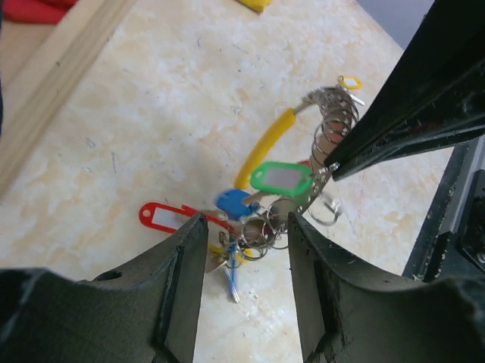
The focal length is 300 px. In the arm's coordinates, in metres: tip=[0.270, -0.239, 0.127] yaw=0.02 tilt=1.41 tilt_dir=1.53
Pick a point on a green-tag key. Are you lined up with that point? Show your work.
Green-tag key: at (290, 179)
Spot straight below the gripper: (198, 270)
Error right in the picture: about 0.029 m
Error up in the picture: about 0.031 m
Picture right, in the arm's axes = (cos(yaw), sin(yaw)) = (cos(0.02), sin(0.02)) = (1.000, 0.020)
Picture up, in the arm's axes = (-sin(yaw), cos(yaw)) = (-0.020, 1.000)
Move = error right * picture right + error up * picture up = 0.029 * (1.000, 0.020) + 0.031 * (-0.020, 1.000) = (0.028, 0.032) m
Goal = tip + move = (0.270, -0.239) + (0.028, 0.032) = (0.298, -0.207) m
Distance to move = sqrt(0.028^2 + 0.032^2) = 0.043 m
Lined up (within 0.02 m)? 0.043 >= 0.02, so no
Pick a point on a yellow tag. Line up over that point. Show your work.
Yellow tag: at (349, 82)
Spot straight below the gripper: (198, 270)
Error right in the picture: about 0.205 m
Error up in the picture: about 0.299 m
Picture right, in the arm's axes = (cos(yaw), sin(yaw)) = (cos(0.02), sin(0.02)) = (1.000, 0.020)
Picture up, in the arm's axes = (-sin(yaw), cos(yaw)) = (-0.020, 1.000)
Move = error right * picture right + error up * picture up = 0.205 * (1.000, 0.020) + 0.299 * (-0.020, 1.000) = (0.199, 0.303) m
Goal = tip + move = (0.270, -0.239) + (0.199, 0.303) = (0.469, 0.064) m
Distance to move = sqrt(0.199^2 + 0.303^2) = 0.363 m
Lined up before the move (within 0.02 m)? 0.363 >= 0.02, so no
